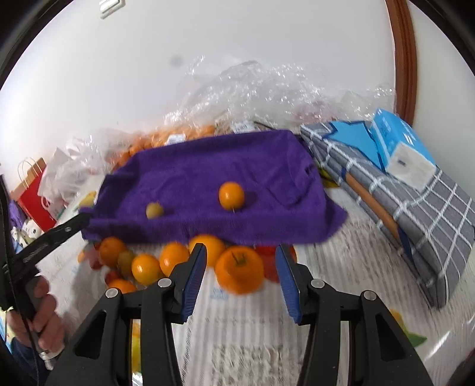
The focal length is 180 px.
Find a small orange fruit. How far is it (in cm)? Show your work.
Location: (232, 196)
Edges: (218, 196), (245, 196)
Apparent span = 245 − 218 = 27 px
Physical span ≈ 3.1 cm
Distance = focal length × physical span / apparent span = 180 × 3.1 / 27 = 20.7 cm
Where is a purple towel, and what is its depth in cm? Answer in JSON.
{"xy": [214, 183], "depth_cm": 27.3}
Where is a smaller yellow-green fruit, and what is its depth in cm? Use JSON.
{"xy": [153, 210], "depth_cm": 22.0}
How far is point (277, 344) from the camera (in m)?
0.112
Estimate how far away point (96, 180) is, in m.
0.373
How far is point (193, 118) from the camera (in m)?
0.400
